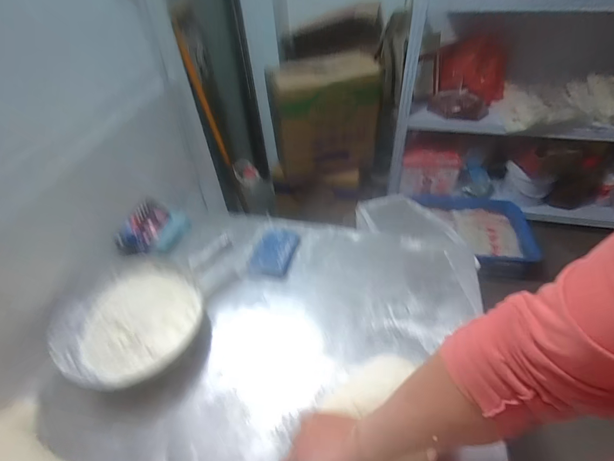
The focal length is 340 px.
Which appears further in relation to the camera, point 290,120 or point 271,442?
point 290,120

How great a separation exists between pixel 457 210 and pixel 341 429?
1.482 m

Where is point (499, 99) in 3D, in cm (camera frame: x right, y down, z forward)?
(88.0, -60.0, 153.9)

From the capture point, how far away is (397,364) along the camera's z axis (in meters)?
0.594

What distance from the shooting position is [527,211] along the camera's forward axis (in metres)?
1.691

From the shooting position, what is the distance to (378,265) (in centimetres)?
75.1

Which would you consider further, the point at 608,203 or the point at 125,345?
the point at 608,203

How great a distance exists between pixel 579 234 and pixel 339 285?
156.1 cm

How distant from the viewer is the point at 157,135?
0.986 meters

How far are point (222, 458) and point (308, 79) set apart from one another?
1.162 m

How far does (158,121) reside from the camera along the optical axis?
3.105 feet

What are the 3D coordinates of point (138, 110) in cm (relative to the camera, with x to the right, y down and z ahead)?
(-46.8, -33.3, 93.6)

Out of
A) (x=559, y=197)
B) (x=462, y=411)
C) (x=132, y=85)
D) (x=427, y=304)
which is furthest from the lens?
(x=559, y=197)

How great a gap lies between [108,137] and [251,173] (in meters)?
0.706

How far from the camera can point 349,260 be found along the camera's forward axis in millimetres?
755

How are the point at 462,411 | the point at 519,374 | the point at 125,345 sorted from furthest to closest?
the point at 125,345 > the point at 462,411 > the point at 519,374

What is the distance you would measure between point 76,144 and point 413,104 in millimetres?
1323

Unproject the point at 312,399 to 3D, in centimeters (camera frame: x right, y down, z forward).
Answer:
(0.9, 28.6, 57.1)

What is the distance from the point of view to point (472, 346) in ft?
1.096

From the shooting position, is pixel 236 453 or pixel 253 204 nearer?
pixel 236 453

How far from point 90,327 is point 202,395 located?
24.8cm

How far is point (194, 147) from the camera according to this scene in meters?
1.002

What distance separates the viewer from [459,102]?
152.8cm
